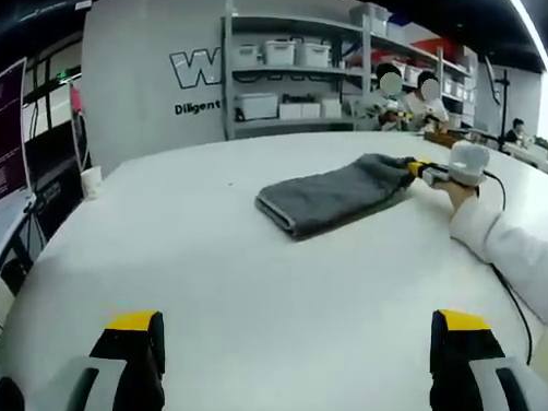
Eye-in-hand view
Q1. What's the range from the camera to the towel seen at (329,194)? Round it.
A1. 41 centimeters

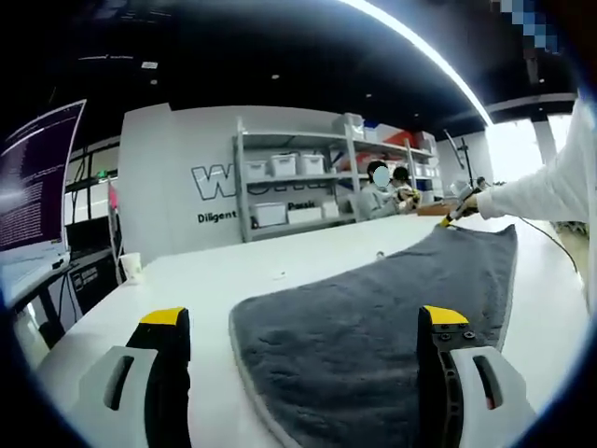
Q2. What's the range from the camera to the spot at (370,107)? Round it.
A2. 313 centimeters

